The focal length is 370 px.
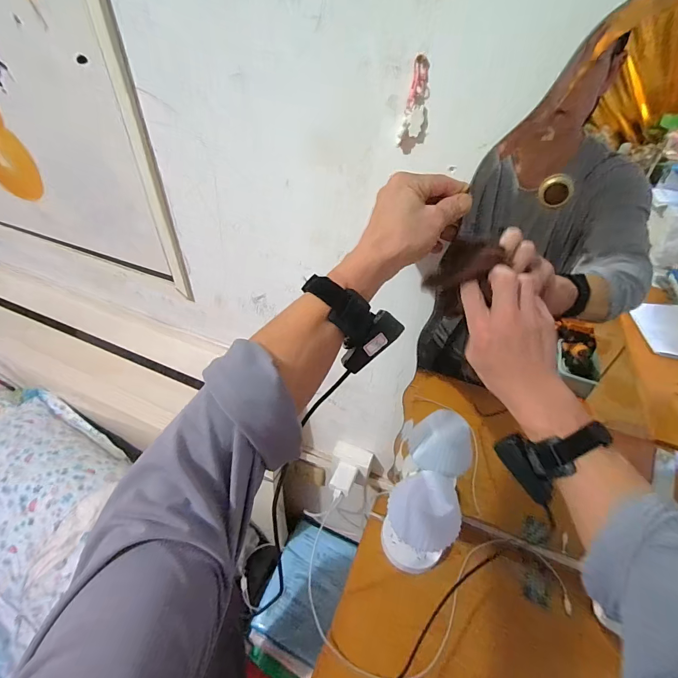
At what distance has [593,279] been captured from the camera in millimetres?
567

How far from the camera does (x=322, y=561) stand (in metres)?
1.122

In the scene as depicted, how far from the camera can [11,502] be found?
88.4 centimetres

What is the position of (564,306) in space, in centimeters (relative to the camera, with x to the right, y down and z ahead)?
(32.2, -4.7, 52.1)

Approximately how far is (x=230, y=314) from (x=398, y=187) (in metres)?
0.457

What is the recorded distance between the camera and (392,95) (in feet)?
1.248

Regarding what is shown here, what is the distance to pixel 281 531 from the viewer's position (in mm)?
1181

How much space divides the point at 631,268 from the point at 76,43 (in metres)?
0.868

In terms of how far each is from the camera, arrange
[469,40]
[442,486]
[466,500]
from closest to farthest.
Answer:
[469,40] → [442,486] → [466,500]

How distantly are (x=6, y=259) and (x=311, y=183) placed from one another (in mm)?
1050

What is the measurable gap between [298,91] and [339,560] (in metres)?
1.221

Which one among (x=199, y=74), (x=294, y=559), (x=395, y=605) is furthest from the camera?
(x=294, y=559)

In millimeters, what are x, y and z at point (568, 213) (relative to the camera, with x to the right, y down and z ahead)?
(492, -270, 783)

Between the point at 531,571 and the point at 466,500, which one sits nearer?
the point at 531,571

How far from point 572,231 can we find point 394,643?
911 millimetres

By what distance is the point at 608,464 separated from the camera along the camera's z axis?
0.318 m

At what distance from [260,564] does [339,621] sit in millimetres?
505

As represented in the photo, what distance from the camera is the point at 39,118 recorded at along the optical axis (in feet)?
2.037

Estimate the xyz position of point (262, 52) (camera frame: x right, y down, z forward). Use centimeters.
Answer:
(-8.5, -31.9, 40.7)

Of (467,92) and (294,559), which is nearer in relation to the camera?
(467,92)

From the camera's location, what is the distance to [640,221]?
26.79 inches

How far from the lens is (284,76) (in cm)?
41.5

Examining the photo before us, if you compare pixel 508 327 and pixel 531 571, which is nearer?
pixel 508 327
